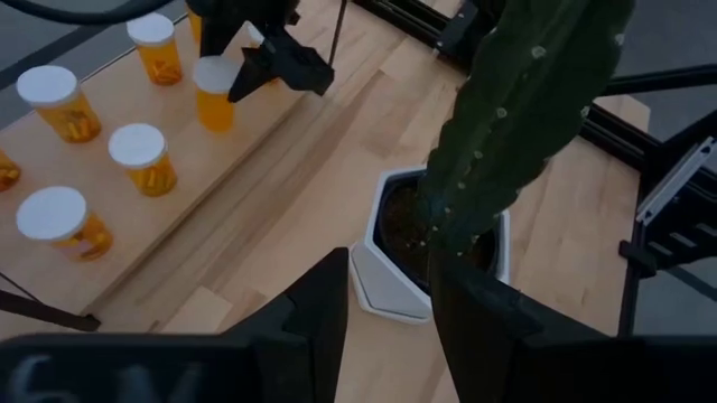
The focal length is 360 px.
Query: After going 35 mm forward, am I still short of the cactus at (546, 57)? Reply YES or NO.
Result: YES.
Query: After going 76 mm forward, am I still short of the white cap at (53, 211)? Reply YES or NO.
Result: YES.
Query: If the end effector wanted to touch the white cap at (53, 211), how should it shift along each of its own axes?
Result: Left 24.9 cm, then down 4.4 cm, then forward 16.2 cm.
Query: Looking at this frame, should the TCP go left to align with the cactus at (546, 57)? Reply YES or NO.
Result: NO.
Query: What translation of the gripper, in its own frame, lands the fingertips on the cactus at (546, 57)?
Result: Right 7.0 cm, then up 6.2 cm, then forward 7.3 cm.
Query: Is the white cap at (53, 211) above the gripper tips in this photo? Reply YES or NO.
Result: YES.
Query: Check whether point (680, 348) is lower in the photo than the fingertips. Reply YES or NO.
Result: YES.
